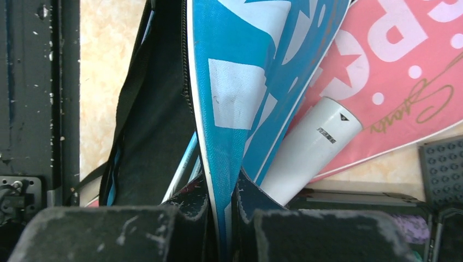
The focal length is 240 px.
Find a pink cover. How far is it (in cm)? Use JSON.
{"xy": [393, 82], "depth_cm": 33.6}
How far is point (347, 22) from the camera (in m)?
0.330
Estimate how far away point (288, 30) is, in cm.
13.8
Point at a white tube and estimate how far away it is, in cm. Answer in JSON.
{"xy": [312, 148], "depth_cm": 29.3}
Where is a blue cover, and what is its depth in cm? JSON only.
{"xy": [240, 103], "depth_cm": 9.8}
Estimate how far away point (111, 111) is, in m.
0.365
